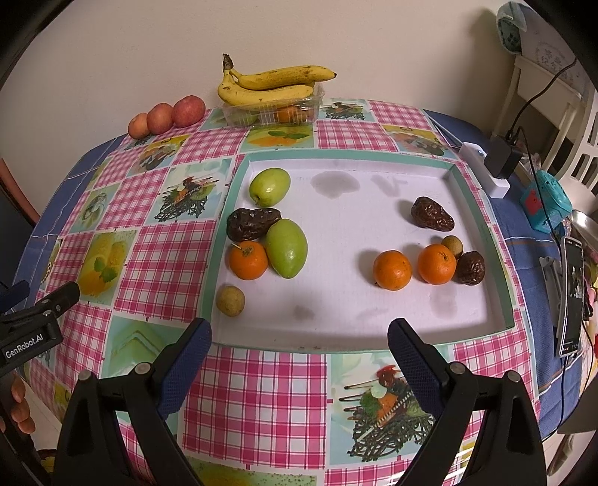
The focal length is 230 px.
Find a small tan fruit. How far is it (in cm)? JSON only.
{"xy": [231, 301], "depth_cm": 18.4}
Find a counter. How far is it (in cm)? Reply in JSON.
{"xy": [262, 393], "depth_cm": 16.2}
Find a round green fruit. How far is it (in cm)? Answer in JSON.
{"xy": [270, 186], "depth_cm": 22.9}
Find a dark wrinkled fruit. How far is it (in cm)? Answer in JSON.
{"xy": [251, 223], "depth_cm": 21.2}
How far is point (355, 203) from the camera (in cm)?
25.2
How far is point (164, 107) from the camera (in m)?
0.378
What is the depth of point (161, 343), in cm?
18.5
